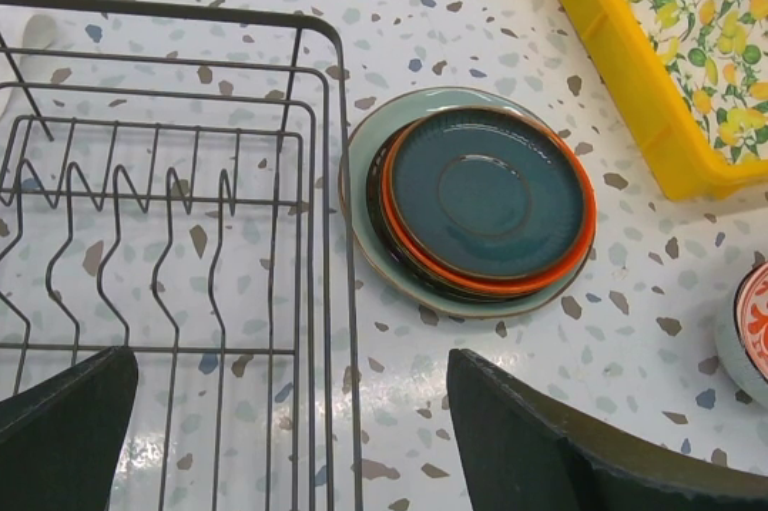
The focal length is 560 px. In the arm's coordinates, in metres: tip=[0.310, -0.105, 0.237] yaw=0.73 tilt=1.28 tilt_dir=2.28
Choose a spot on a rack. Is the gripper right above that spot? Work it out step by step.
Rack: at (311, 293)
Where the gripper would land: (276, 457)
Offset right in the picture: about 0.021 m
Offset up in the picture: about 0.110 m
Picture right, in the arm's axes = (cos(yaw), sin(yaw)) = (cos(0.73), sin(0.73)) = (0.745, 0.667)
Picture up, in the arm's axes = (-sin(yaw), cos(yaw)) = (-0.667, 0.745)
Move = offset right * picture right + offset up * picture up = 0.021 * (0.745, 0.667) + 0.110 * (-0.667, 0.745) = (-0.058, 0.096) m
Goal = tip + move = (0.310, -0.105) + (-0.058, 0.096) = (0.252, -0.009) m
Length of the move = sqrt((-0.058)^2 + 0.096^2) = 0.112 m
Lined up (within 0.02 m)? 0.112 >= 0.02, so no
